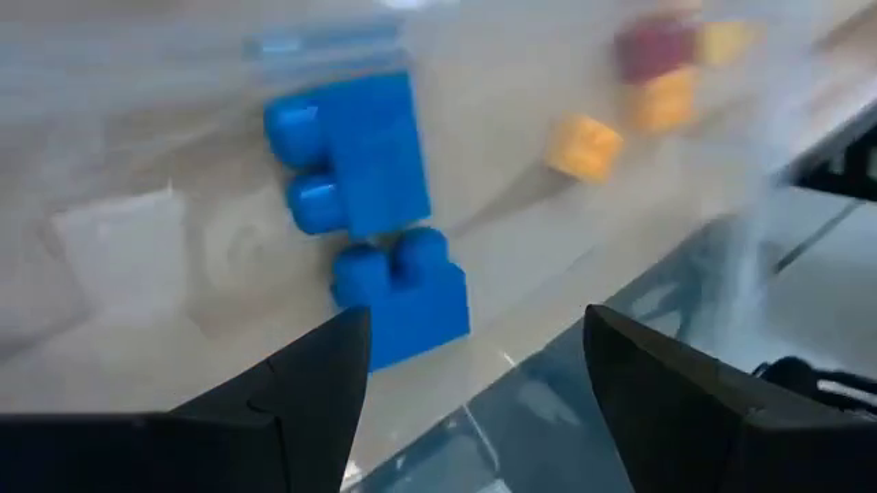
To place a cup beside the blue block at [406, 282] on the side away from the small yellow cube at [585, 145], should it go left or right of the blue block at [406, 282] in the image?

left

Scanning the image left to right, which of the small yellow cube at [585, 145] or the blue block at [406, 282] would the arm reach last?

the small yellow cube

